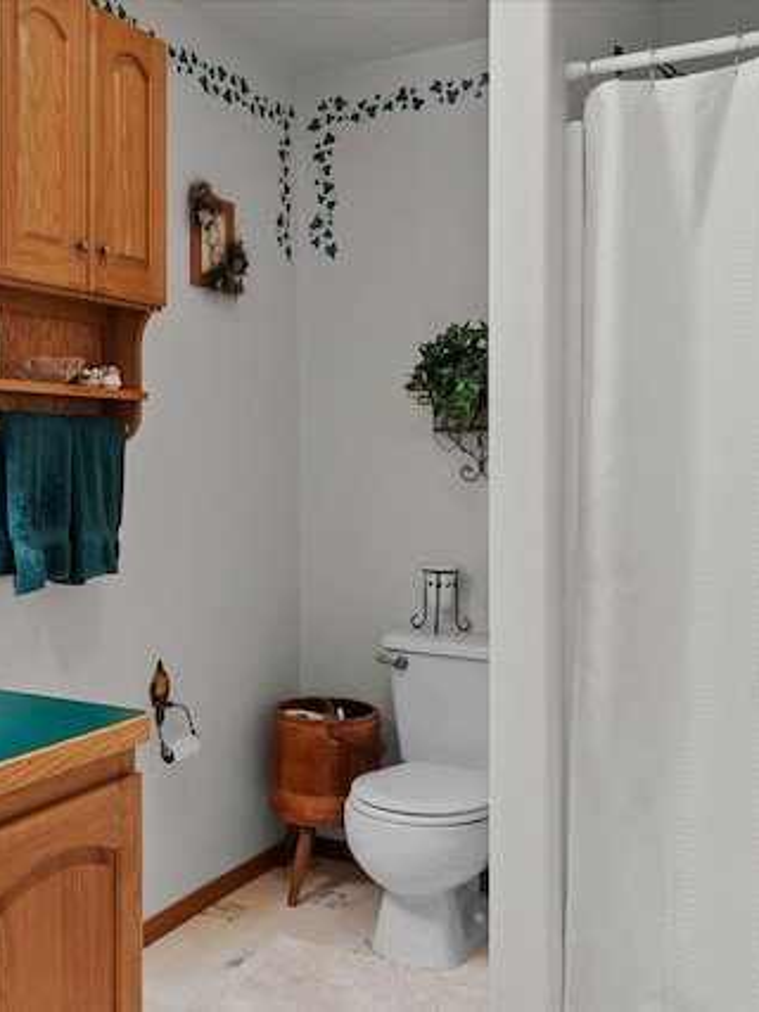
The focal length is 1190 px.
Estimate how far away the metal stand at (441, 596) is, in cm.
347.3
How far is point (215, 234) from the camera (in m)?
3.260
